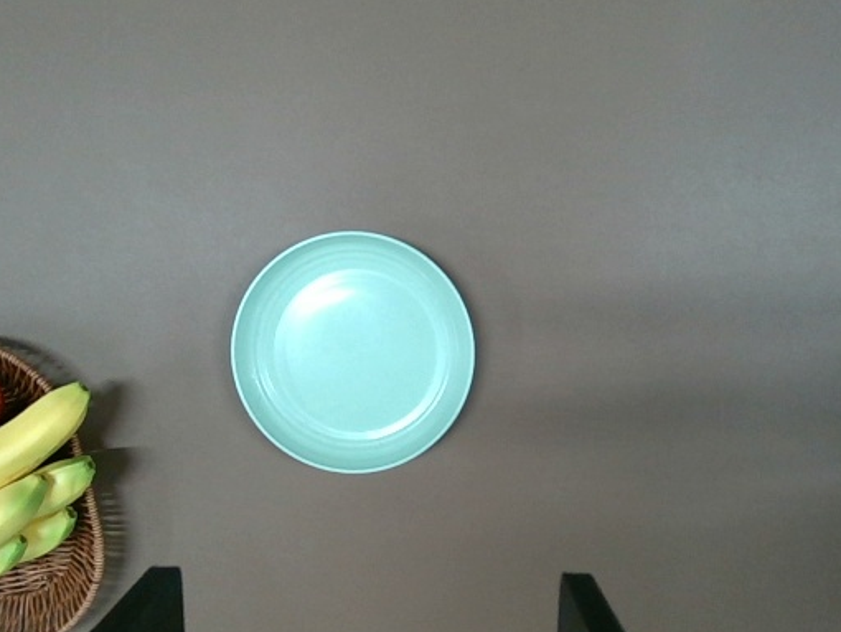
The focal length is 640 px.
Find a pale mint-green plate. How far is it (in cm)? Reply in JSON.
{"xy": [350, 334], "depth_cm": 54.0}
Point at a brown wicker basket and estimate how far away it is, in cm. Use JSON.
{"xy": [20, 611], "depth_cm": 56.9}
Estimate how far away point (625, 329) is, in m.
0.54
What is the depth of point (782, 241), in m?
0.53
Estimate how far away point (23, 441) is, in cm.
48.3
